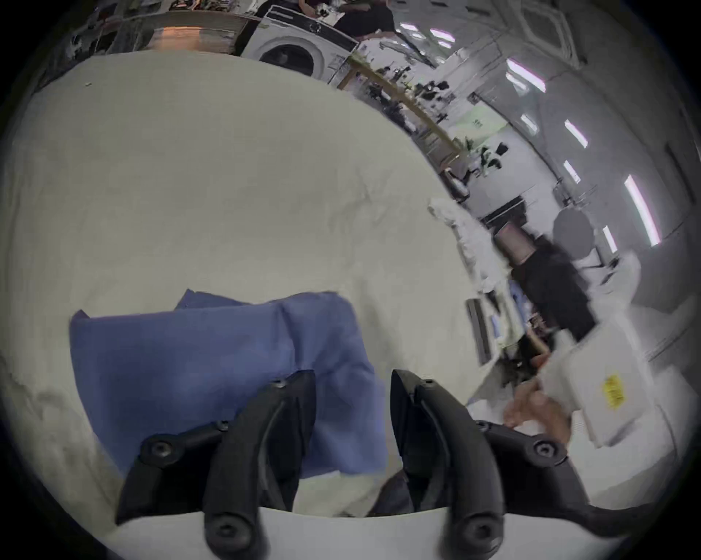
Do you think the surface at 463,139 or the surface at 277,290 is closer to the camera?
surface at 277,290
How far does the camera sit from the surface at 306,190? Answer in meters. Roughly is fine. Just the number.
0.27
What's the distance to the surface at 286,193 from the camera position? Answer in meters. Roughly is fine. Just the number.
0.24
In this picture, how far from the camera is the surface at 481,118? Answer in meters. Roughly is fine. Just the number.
3.21
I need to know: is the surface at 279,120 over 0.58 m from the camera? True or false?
false
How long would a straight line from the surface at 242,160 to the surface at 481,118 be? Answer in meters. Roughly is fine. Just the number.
5.66
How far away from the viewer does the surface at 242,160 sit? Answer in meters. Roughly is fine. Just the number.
0.22
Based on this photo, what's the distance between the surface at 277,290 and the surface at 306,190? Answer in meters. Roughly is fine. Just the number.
0.16
